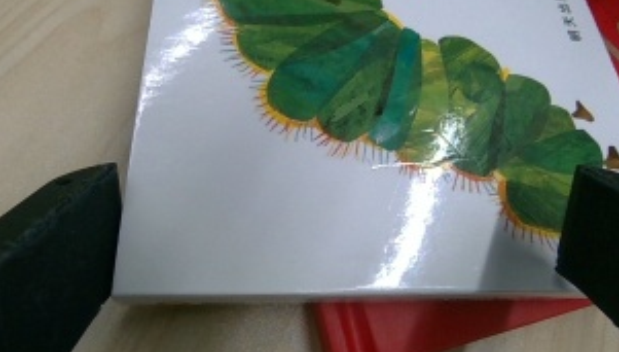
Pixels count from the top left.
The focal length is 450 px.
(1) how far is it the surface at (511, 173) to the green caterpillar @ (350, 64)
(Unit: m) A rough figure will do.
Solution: The surface at (511, 173) and the green caterpillar @ (350, 64) are 0.04 m apart.
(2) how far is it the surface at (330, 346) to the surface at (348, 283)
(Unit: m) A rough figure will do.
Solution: The surface at (330, 346) and the surface at (348, 283) are 0.03 m apart.
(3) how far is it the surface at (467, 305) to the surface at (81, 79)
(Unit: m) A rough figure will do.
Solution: The surface at (467, 305) and the surface at (81, 79) are 0.12 m apart.
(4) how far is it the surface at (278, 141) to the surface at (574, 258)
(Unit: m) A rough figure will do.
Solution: The surface at (278, 141) and the surface at (574, 258) are 0.06 m apart.
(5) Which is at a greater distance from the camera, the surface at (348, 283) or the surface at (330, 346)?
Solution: When the surface at (348, 283) and the surface at (330, 346) are compared by camera distance, the farther is the surface at (330, 346).
